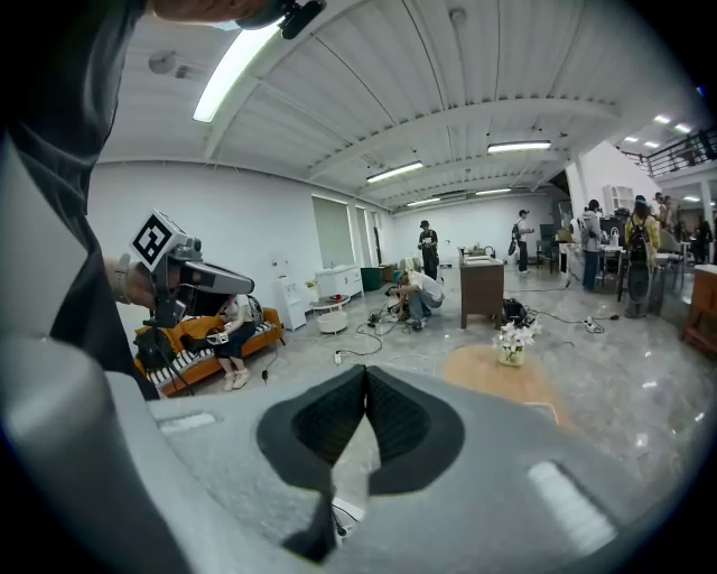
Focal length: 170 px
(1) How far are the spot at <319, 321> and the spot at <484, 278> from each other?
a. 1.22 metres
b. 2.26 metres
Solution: b
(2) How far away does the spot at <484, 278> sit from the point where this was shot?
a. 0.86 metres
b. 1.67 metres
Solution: b
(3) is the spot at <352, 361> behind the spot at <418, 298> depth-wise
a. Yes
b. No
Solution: b
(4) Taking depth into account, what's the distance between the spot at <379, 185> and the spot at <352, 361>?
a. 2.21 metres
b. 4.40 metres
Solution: b
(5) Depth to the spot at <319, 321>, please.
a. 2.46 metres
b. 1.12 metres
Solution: a
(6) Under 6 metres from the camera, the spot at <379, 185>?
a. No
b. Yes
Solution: b
